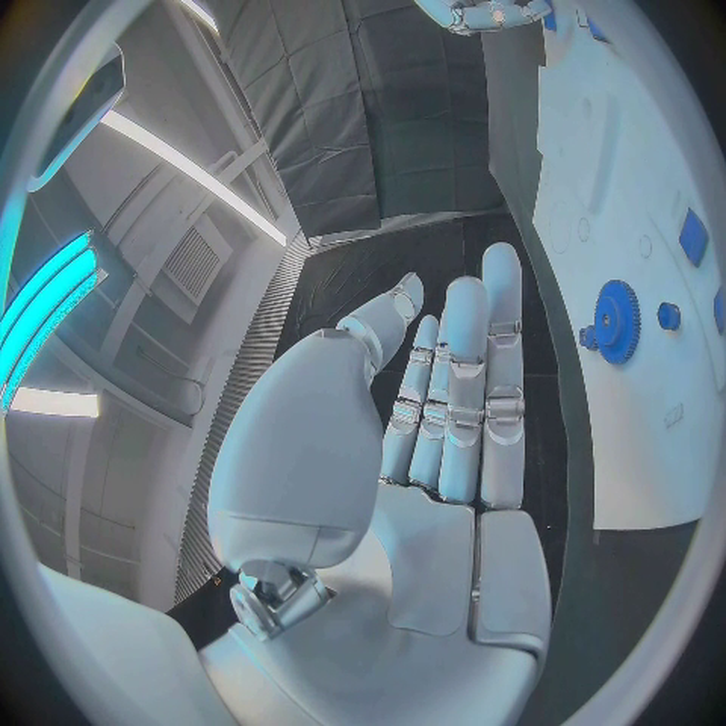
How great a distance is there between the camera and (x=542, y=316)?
27.74 inches

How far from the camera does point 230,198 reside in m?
1.131

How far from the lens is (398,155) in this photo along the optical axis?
0.831 metres

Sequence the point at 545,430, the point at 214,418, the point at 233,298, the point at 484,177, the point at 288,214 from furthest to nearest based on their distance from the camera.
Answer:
the point at 288,214 → the point at 233,298 → the point at 214,418 → the point at 484,177 → the point at 545,430

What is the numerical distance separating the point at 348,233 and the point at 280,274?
24.71 inches

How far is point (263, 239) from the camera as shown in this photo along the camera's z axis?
6.425 feet

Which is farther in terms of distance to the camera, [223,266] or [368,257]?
[223,266]

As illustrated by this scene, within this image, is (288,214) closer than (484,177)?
No

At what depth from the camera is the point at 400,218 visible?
1.185m

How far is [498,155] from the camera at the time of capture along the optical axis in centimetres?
39.2

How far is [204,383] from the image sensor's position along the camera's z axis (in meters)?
1.356

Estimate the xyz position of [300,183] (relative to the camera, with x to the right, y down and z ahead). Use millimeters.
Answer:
(-394, -851, 999)

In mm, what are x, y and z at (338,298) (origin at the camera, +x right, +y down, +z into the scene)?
(-159, -288, 1090)

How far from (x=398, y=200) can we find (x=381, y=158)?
0.751 feet

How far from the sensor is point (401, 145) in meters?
0.793

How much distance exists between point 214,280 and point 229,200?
72.0 cm

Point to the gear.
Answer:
(616, 318)

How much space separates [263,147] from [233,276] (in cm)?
114.4
